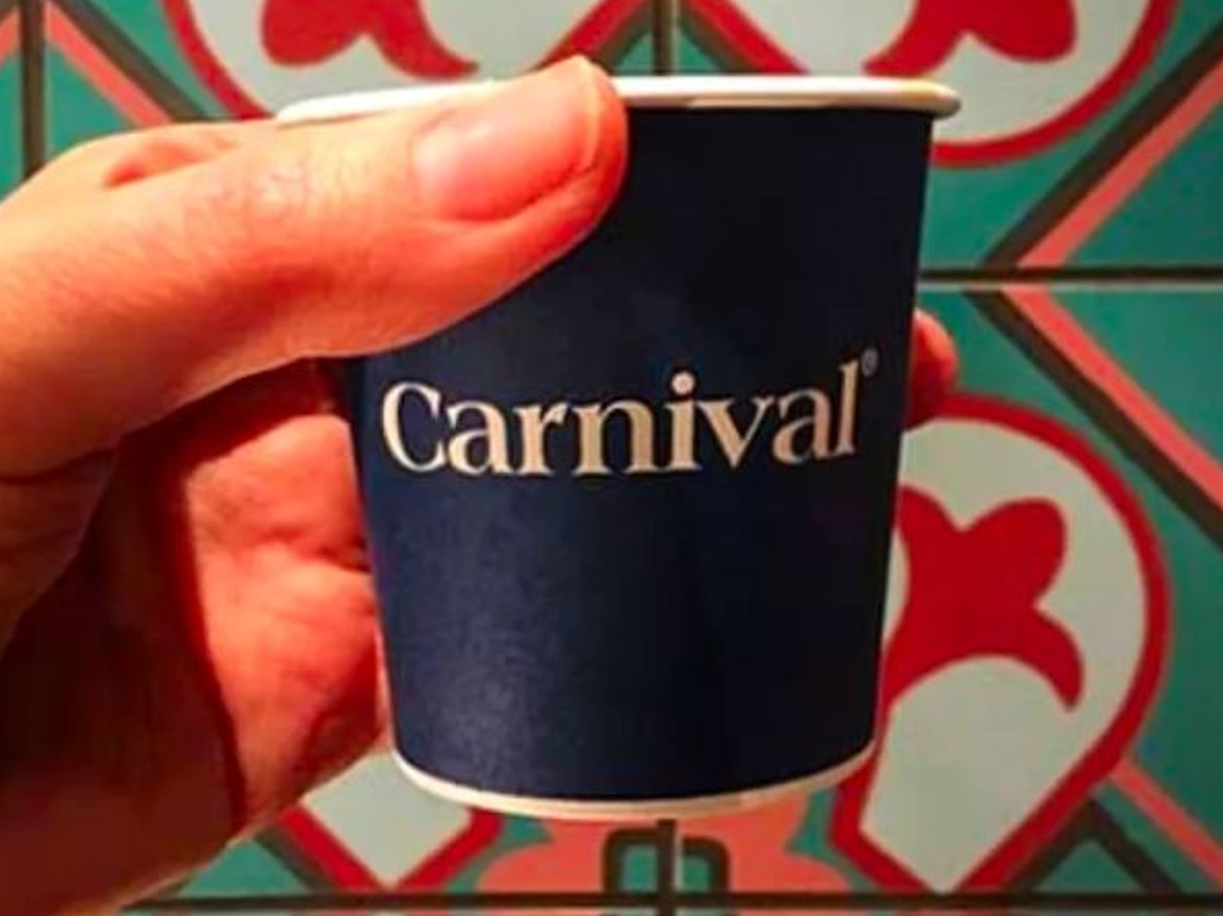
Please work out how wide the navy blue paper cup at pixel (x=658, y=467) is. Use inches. About 2.1 inches
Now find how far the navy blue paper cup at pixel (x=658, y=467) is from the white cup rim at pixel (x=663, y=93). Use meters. About 0.035 meters
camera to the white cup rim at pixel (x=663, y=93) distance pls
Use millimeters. About 331 millimeters
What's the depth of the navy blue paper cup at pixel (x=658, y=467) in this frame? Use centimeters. About 34.2 centimeters
